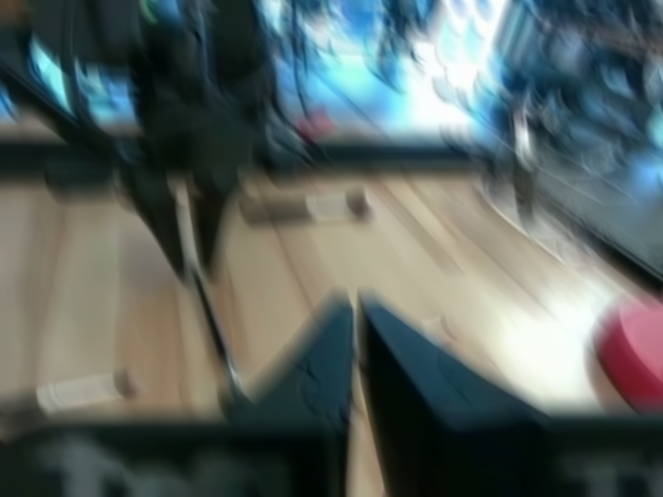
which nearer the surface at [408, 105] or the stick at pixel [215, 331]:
the stick at pixel [215, 331]
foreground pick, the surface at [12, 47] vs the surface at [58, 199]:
the surface at [58, 199]
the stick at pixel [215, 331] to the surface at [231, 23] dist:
0.218 m
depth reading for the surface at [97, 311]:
0.320 m
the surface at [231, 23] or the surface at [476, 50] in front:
the surface at [231, 23]
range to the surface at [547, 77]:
3.122 m
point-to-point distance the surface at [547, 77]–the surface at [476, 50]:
1.532 m
